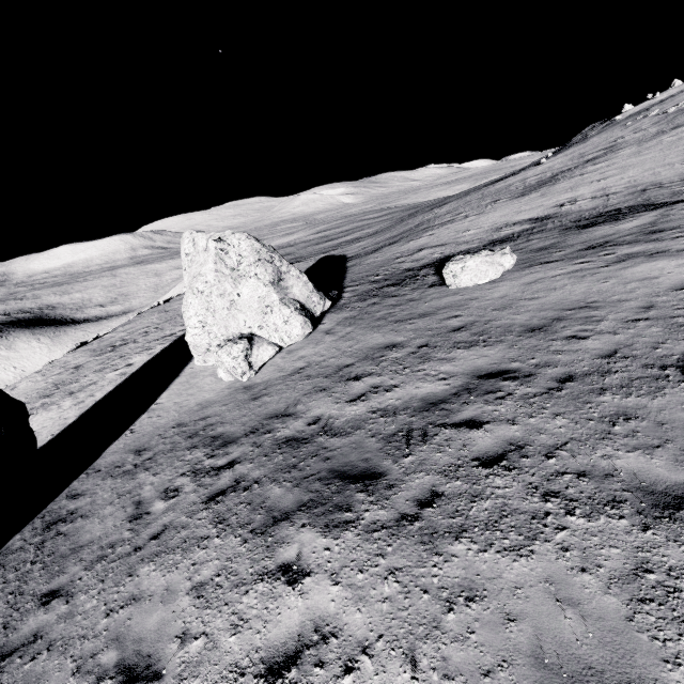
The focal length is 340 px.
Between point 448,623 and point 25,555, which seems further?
point 25,555

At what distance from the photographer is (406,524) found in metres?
5.17

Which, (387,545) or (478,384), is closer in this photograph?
(387,545)

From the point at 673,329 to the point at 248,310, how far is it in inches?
524

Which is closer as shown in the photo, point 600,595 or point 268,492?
point 600,595

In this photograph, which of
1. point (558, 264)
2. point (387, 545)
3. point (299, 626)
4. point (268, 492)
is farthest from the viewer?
point (558, 264)

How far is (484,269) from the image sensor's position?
14062 mm

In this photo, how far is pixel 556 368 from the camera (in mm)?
7605

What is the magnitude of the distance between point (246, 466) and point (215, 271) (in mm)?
8766

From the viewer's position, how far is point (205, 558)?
6.08m

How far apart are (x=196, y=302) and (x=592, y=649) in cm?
1395

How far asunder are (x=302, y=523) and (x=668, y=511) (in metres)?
5.08

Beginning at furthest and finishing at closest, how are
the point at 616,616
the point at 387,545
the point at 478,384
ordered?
the point at 478,384 > the point at 387,545 > the point at 616,616

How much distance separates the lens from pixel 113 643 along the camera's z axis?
5.38 m

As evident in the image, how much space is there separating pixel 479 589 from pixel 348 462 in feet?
10.6

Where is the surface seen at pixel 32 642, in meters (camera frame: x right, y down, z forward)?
(-5.56, 5.41, 6.14)

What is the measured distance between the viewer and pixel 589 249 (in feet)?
46.2

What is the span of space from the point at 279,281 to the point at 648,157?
31280mm

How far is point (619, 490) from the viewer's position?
15.5ft

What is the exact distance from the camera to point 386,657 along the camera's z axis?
3791 millimetres

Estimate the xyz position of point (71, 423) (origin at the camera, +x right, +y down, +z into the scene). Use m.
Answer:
(-14.37, 4.34, 18.14)

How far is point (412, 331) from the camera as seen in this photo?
468 inches

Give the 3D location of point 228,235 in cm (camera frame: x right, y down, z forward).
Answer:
(-505, -472, 1516)
